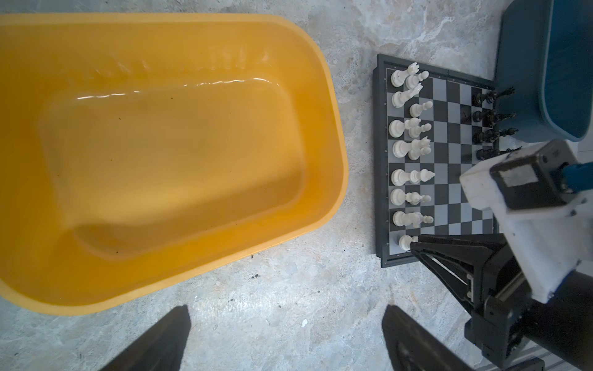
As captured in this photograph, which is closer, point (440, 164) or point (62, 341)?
point (62, 341)

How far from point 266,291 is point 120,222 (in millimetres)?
155

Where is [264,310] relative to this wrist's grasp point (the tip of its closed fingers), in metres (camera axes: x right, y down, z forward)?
(-0.023, 0.068, 0.139)

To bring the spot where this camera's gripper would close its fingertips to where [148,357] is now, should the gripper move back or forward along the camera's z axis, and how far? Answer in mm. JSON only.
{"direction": "back", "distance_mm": 30}

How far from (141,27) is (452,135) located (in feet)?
1.237

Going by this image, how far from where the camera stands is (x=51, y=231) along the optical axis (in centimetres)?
15.5

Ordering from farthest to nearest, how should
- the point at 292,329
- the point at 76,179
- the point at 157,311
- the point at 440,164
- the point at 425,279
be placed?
the point at 425,279 > the point at 440,164 > the point at 292,329 > the point at 157,311 > the point at 76,179

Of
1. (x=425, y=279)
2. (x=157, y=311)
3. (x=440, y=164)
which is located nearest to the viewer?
(x=157, y=311)

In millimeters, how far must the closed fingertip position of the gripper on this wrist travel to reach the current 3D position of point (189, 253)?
117

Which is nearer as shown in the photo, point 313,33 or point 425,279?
point 313,33

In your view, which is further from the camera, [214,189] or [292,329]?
[292,329]

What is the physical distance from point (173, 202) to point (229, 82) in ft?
0.411

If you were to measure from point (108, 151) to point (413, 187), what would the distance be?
0.341 meters

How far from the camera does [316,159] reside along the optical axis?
0.729 ft

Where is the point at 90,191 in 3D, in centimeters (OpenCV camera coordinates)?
(-16.6, -0.5, 17.6)

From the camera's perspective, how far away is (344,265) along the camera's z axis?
26.7 cm

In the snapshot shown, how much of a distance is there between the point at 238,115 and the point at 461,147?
12.89 inches

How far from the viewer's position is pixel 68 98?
16.6 cm

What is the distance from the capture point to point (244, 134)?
0.713ft

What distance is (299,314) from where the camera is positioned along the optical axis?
9.74 inches

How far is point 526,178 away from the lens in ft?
0.406

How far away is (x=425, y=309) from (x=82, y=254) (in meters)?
0.427

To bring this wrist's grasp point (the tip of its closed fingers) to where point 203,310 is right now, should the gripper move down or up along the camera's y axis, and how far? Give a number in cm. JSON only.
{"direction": "down", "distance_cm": 5.6}

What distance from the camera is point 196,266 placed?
0.151 meters

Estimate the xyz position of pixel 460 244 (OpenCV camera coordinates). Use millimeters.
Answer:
(166, 42, 197)

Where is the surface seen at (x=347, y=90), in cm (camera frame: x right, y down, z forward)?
(7.8, -12.8, 26.4)

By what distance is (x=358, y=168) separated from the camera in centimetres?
27.2
